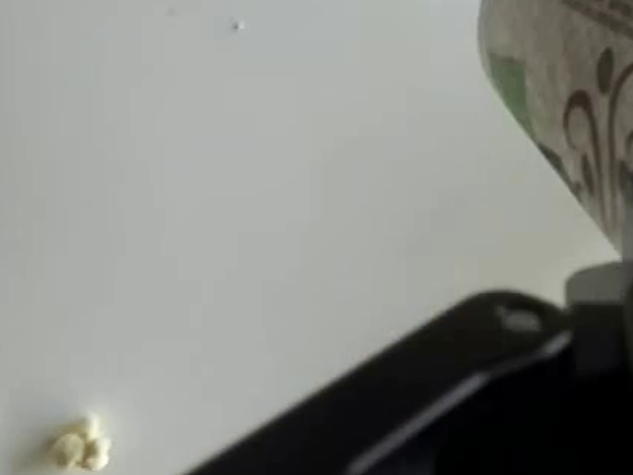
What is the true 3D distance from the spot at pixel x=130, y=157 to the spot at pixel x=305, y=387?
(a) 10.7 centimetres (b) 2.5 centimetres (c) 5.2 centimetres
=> a
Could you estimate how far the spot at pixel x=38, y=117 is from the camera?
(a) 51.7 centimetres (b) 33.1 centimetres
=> b
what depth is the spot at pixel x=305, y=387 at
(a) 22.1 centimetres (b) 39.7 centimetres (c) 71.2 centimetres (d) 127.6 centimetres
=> b
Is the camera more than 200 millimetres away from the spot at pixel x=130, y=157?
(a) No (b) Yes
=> b
